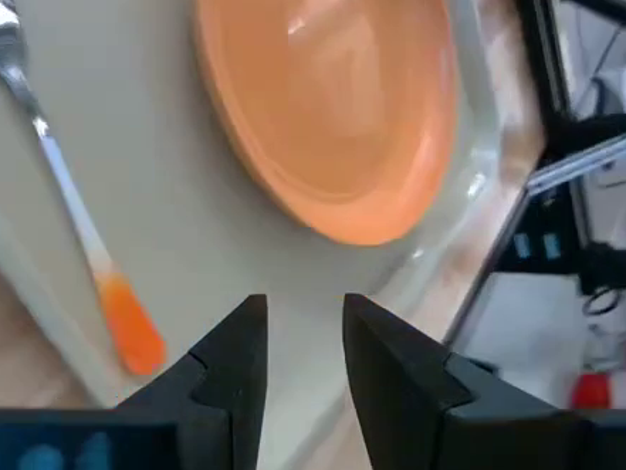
Q1. what depth is the point at 226,168 at
A1. Approximately 247 mm.

Q2. Identify whichever of the point at 311,310 and the point at 588,131 lies farther from the camera.
A2. The point at 588,131.

Q3. Depth check: which is nearer the camera, the point at 320,229 or the point at 314,60?
A3. The point at 320,229.

Q4. Which has the larger depth value, the point at 430,81 or the point at 416,381?
A4. The point at 430,81.

Q5. I want to know how far the point at 430,81 is from the point at 226,168.
A5. Approximately 213 mm.

